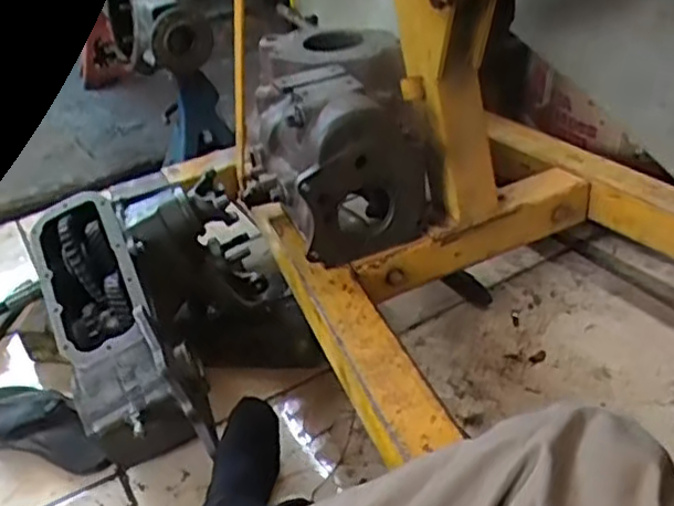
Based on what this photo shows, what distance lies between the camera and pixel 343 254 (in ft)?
3.134

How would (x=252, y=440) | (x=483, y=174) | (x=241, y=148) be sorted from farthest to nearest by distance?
(x=241, y=148) > (x=483, y=174) > (x=252, y=440)

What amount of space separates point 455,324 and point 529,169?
28.7 cm

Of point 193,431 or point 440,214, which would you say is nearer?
point 193,431

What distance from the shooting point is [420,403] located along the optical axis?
752 millimetres

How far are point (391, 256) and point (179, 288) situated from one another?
0.303 meters

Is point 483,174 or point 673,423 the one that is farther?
point 483,174

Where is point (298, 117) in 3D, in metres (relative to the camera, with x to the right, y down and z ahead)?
(-0.046, -0.164, 0.873)

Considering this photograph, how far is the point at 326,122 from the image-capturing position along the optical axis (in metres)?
0.868

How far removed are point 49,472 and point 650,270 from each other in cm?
89.1

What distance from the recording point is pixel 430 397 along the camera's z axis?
765 mm

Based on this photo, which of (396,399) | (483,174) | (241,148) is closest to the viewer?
(396,399)

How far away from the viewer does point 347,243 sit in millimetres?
945

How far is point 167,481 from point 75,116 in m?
1.028

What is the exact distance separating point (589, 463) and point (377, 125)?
0.508m

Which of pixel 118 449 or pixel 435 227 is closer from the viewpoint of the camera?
pixel 118 449

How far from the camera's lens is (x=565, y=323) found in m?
1.050

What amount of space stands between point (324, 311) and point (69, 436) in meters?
0.363

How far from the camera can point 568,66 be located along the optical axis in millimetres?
1076

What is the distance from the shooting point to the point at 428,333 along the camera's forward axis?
108.2 centimetres

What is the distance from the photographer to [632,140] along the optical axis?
3.444 ft

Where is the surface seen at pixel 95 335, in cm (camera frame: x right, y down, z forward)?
(-30.8, 10.5, 91.6)

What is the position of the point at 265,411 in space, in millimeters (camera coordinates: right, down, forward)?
(-88, 196, 888)
